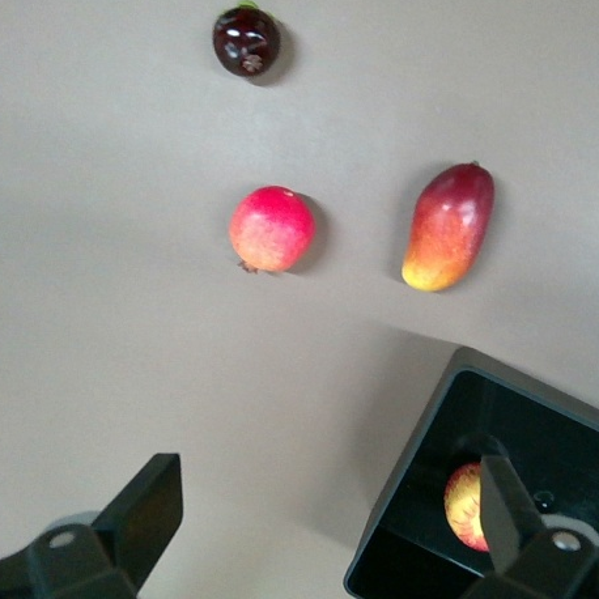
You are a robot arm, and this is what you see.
Question: Before grasping the apple located at 461,497, what lateral and vertical alignment move is needed? I need it in cm. Answer in a sentence.
Answer: To point right at the apple located at 461,497, I need to shift 10.1 centimetres to the right and 15.5 centimetres down.

Question: Sideways distance, fingertips to the pinkish-red round fruit located at 272,222? I need it in cm. Answer in a sentence.
Answer: For the fingers to line up with the pinkish-red round fruit located at 272,222, the hand should shift 6.9 centimetres to the left.

Question: Still short of the pinkish-red round fruit located at 272,222 after the jaws advance 14 centimetres straight ahead? (Y/N)
Answer: Y

